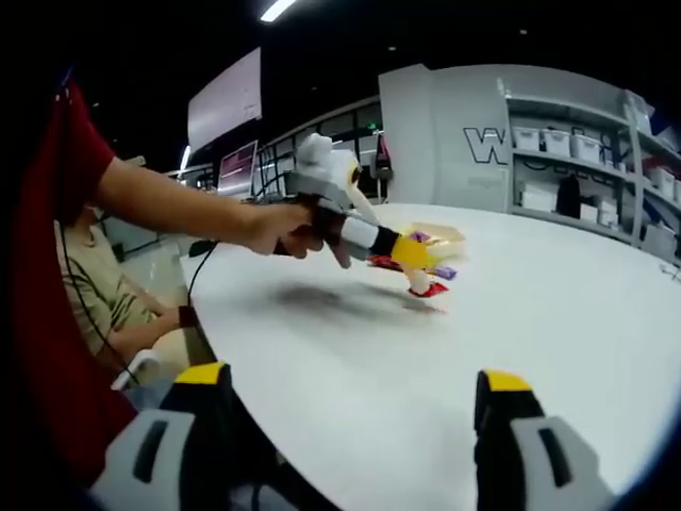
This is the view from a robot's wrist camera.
Question: Could you tell me how far apart the candy at (431, 289) and the spot at pixel (294, 187) really are?
A) 44 cm
B) 18 cm
C) 28 cm
Answer: B

Question: From the spot at pixel (190, 194), how far is the spot at pixel (220, 333)?
A) 17 cm
B) 30 cm
C) 53 cm
D) 9 cm
Answer: A

Question: Between the spot at pixel (393, 130) and the candy at (431, 289), which is nearer the lens?
A) the spot at pixel (393, 130)
B) the candy at (431, 289)
Answer: B

Question: What's the depth of the spot at pixel (190, 194) in this frame?
A) 10 cm
B) 21 cm
Answer: B

Question: Straight-line distance, the spot at pixel (479, 319) to the spot at pixel (409, 364)?
A) 5 cm
B) 10 cm
Answer: B

Question: Depth estimate for the spot at pixel (294, 187), please.
A) 102 cm
B) 61 cm
C) 22 cm
D) 37 cm
Answer: C

Question: The spot at pixel (393, 130) is how far from the spot at pixel (297, 245)?
A) 420 cm
B) 273 cm
Answer: B

